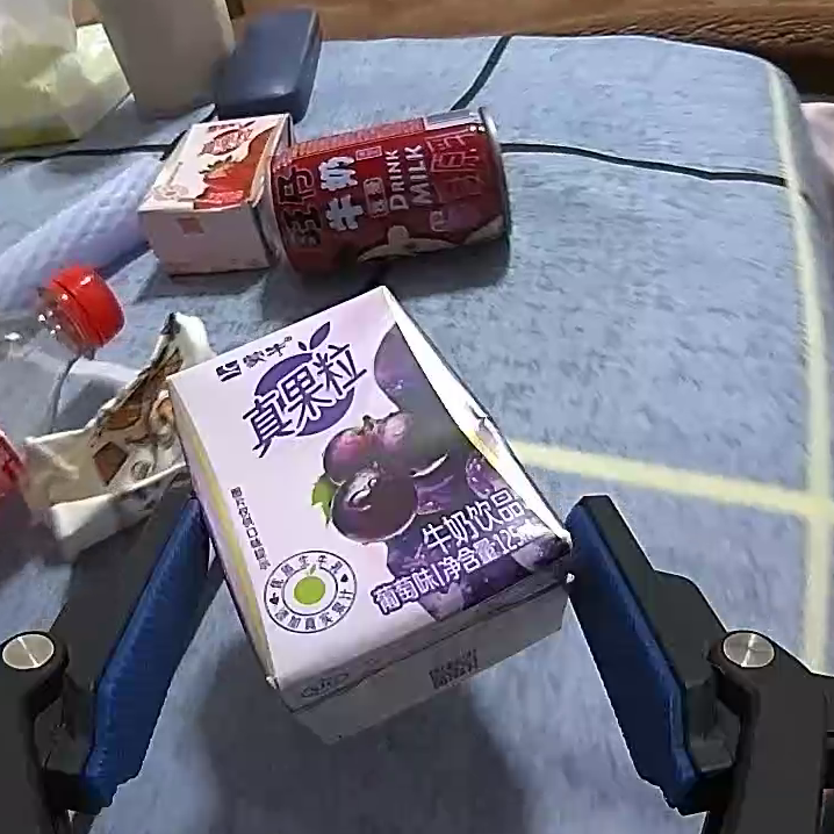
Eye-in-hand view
Measure the can for me, longest side. Round it.

roughly 8cm

Would the can make it through a 3cm-wide passage?

nope

Along the viewing direction, how far away is the can? Round it.

roughly 24cm

